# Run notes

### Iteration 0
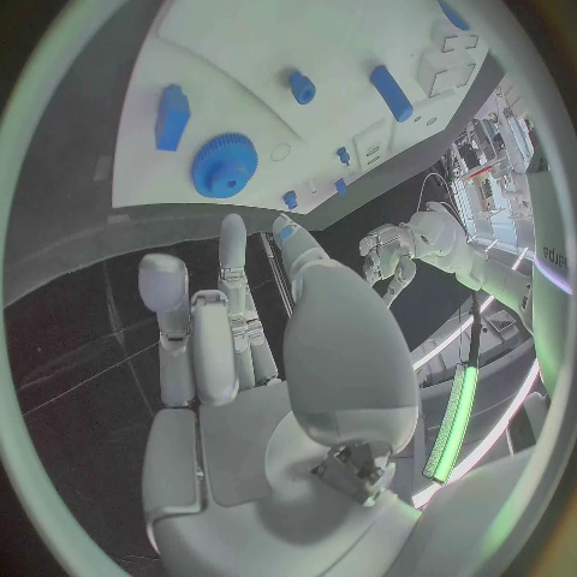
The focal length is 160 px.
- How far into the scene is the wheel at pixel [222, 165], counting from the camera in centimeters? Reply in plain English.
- Its depth is about 10.9 centimetres.

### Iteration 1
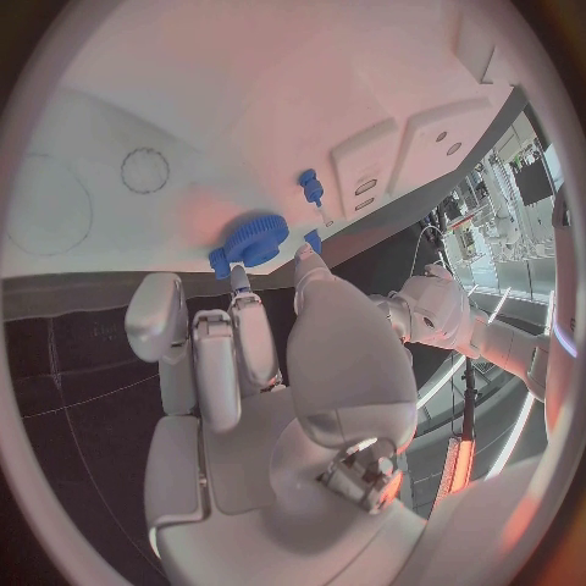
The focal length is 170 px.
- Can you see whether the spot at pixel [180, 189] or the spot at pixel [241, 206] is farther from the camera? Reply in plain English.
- The spot at pixel [241, 206].
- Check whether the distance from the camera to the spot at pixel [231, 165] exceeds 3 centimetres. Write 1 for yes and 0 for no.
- 1
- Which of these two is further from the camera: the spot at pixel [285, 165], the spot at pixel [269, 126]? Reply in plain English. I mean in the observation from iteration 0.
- The spot at pixel [285, 165] lies farther out.
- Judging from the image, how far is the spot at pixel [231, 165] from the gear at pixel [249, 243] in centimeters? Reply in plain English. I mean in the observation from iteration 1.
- About 5.8 centimetres, straight-line.

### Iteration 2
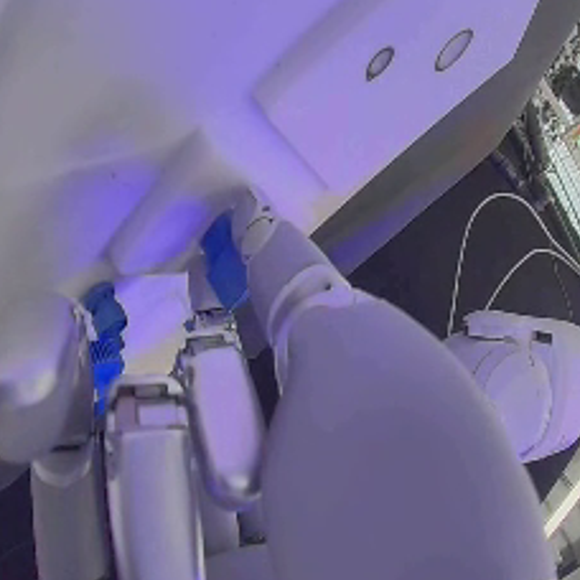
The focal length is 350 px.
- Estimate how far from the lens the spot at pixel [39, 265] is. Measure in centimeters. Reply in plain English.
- Estimated at 9.0 centimetres.
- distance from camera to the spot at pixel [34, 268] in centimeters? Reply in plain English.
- Somewhere near 8.9 centimetres.
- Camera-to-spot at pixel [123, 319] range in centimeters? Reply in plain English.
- Maybe 12.6 centimetres.
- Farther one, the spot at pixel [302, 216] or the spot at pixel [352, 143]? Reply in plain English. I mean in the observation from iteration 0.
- The spot at pixel [302, 216].

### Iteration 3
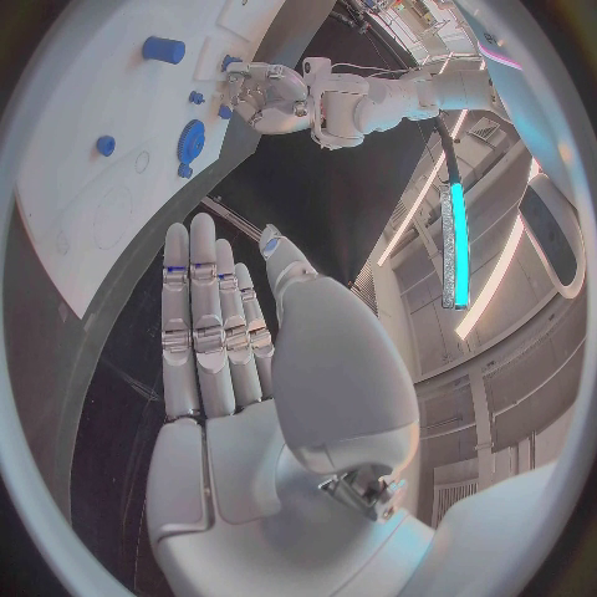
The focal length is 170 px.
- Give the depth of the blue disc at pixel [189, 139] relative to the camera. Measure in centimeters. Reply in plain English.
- Looks like 18.1 centimetres.
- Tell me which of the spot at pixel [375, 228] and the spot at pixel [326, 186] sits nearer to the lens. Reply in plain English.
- Going with the spot at pixel [326, 186].
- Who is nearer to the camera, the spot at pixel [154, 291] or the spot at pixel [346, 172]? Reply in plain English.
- The spot at pixel [154, 291], by the look of it.
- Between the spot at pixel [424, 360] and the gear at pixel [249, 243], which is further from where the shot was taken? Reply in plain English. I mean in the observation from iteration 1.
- It's the spot at pixel [424, 360].
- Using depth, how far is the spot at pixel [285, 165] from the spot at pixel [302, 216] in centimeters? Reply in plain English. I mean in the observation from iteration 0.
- Looks like 25.3 centimetres.
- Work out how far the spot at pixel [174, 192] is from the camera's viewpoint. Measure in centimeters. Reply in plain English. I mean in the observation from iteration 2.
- Looks like 10.4 centimetres.
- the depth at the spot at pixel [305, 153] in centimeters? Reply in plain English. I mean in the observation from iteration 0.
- That's 17.2 centimetres.
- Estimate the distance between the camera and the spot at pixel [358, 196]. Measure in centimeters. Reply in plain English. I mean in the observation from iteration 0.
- Depth: 47.2 centimetres.
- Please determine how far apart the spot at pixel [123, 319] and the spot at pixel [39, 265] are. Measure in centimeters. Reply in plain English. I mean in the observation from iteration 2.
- roughly 4.1 centimetres
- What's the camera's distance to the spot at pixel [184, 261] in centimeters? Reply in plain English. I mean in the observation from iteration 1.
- About 14.2 centimetres.
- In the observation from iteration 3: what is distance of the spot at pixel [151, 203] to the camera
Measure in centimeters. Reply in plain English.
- Close to 18.5 centimetres.
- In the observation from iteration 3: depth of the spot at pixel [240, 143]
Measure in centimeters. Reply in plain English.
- I'd estimate 44.0 centimetres.
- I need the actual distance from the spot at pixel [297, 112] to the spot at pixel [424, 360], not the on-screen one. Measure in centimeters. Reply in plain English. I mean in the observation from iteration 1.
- Roughly 156.8 centimetres.
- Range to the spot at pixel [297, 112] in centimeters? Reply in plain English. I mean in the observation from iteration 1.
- Approximately 6.3 centimetres.
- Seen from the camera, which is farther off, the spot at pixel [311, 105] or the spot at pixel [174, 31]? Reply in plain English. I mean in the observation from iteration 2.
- The spot at pixel [311, 105] is further away.
